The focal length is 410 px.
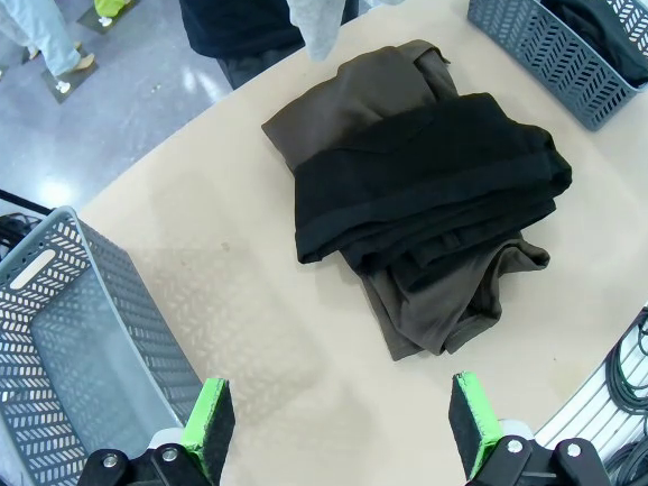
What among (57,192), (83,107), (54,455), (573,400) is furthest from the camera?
(83,107)

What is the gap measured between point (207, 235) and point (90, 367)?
0.24 metres

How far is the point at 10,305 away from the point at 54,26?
1.68 metres

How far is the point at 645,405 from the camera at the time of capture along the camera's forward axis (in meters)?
0.49

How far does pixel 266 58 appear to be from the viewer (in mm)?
689

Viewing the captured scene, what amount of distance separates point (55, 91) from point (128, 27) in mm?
523

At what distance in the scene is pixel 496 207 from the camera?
13.87 inches

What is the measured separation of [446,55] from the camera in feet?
1.76

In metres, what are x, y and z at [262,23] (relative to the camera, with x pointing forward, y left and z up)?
(0.610, 0.104, 0.371)

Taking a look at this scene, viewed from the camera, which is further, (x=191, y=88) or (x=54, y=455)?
(x=191, y=88)

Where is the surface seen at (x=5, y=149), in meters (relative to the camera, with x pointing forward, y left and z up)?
(1.674, 1.739, 0.521)

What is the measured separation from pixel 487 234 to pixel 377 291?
132 mm

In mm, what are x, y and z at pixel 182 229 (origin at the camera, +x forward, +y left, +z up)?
(495, 181, 18)

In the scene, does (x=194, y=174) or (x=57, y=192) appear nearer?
(x=194, y=174)

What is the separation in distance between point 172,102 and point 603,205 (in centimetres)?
165.9

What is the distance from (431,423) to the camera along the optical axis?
0.41 meters

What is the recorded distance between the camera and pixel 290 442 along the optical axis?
41.8 cm

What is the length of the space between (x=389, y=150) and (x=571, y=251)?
0.27 metres

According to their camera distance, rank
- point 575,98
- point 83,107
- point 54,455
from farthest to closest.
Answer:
point 83,107
point 575,98
point 54,455

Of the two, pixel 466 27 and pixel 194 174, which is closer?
pixel 194 174

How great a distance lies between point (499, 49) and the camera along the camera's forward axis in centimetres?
53.5

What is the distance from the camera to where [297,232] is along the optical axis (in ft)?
1.38

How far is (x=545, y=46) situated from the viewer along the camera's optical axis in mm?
456
